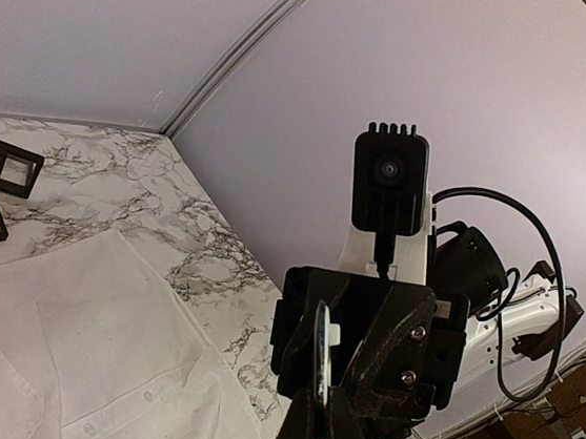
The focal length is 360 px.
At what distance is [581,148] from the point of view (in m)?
0.532

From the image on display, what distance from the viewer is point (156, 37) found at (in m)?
0.575

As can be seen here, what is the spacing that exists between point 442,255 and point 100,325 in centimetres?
37.8

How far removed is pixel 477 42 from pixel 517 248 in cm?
42.5

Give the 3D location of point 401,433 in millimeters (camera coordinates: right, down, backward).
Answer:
(161, 330, -459)

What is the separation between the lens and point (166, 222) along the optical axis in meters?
0.613

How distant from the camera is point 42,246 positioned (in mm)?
376

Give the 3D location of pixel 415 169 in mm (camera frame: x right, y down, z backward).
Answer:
(57, -23, -158)

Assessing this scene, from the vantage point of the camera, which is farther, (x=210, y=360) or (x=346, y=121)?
(x=346, y=121)

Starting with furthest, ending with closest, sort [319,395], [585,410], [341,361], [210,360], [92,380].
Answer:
[585,410], [210,360], [92,380], [341,361], [319,395]

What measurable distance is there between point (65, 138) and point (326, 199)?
0.525 metres

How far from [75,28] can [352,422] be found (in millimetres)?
617

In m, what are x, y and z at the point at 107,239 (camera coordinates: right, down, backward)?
(-0.271, 0.030, -0.471)

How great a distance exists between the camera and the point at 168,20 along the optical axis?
1.838 feet

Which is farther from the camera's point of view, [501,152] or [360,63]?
[360,63]

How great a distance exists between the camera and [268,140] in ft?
2.534

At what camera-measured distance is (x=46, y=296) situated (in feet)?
1.103

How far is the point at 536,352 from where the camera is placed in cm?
36.7

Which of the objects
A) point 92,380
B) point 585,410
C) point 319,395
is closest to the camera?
point 319,395

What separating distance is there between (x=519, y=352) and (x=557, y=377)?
1.182 ft

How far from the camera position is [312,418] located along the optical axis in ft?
0.245

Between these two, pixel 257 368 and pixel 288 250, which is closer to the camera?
pixel 257 368

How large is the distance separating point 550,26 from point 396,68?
1.181 ft
